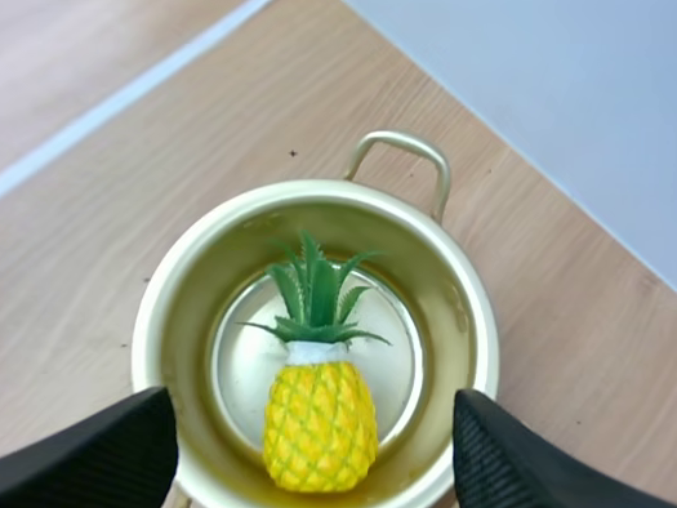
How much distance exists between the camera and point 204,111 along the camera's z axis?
34.1 centimetres

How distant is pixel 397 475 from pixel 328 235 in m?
0.124

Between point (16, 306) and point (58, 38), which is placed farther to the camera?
point (58, 38)

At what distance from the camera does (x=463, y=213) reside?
1.083ft

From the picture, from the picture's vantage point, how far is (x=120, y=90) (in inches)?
13.45

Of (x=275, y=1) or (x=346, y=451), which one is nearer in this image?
(x=346, y=451)

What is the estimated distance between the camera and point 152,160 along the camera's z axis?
0.328m

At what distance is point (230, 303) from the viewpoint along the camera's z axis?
0.286 m

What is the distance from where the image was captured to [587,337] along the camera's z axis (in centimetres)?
30.8

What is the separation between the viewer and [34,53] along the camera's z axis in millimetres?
346

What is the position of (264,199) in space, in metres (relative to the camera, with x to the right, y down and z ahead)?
(-0.035, -0.026, 0.244)

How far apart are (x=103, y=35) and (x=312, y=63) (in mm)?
142

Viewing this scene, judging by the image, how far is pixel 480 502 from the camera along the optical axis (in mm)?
90

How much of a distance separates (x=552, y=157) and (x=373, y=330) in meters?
0.174

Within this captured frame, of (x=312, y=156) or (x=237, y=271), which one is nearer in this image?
(x=237, y=271)

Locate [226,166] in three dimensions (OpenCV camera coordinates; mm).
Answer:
(-72, -56, 330)

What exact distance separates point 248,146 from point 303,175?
0.137 feet

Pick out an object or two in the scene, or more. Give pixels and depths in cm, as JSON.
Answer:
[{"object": "pineapple", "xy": [319, 415], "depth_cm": 23.1}, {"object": "pot", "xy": [317, 192], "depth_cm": 24.5}]
